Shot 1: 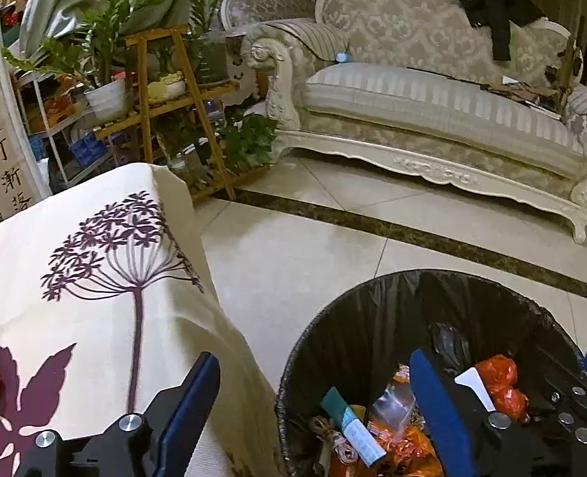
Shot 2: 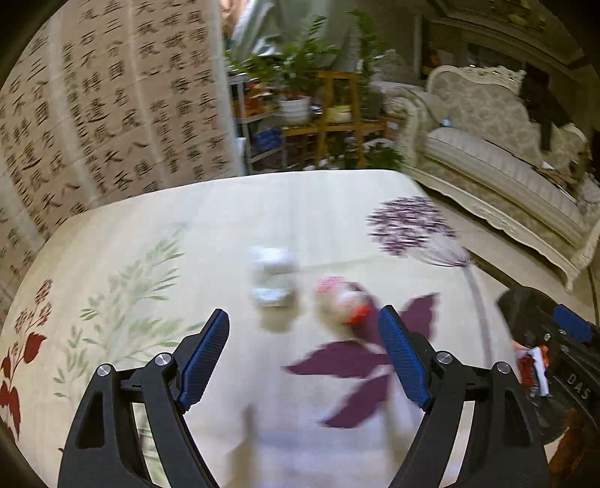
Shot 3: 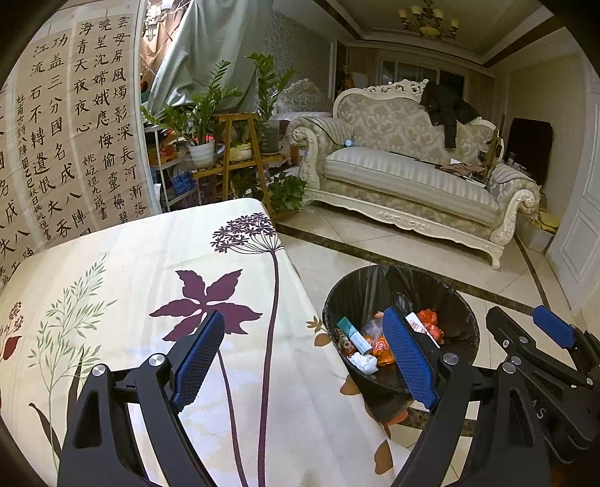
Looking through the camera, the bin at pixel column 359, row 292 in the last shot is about 417 mm away.
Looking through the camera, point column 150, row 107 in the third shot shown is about 844 mm away.
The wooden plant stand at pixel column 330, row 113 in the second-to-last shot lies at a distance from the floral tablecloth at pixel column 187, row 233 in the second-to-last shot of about 988 mm.
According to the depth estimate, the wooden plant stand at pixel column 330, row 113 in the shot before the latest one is 950 mm from the camera.
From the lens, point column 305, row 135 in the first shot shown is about 1461 mm away.
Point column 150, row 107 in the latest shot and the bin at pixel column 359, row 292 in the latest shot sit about 1323 mm from each other.
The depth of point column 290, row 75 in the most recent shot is 1213 mm.
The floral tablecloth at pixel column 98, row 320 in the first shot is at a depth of 163 mm.
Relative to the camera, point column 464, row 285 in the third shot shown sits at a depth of 1134 mm.
